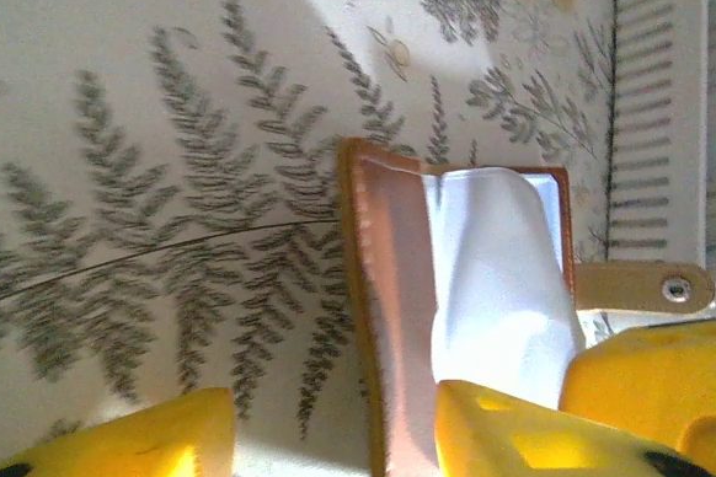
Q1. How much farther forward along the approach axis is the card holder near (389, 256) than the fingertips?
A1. 2.3 cm

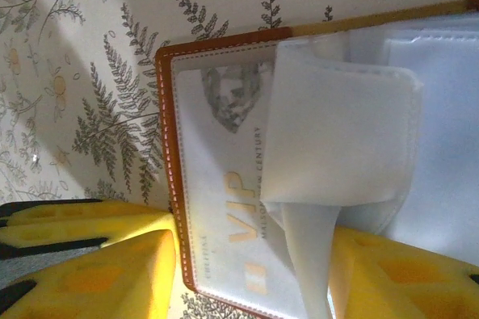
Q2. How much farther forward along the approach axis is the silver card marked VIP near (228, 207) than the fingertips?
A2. 2.2 cm

